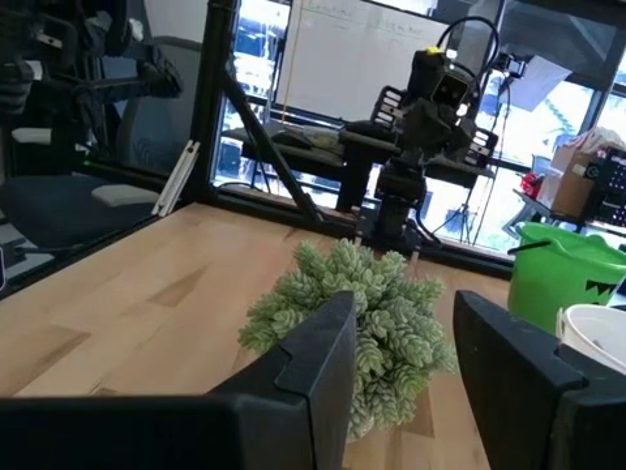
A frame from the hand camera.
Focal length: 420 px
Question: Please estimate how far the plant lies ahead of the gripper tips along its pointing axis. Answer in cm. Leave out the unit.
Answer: 13.3

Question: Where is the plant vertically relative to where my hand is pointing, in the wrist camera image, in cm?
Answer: down: 10.9

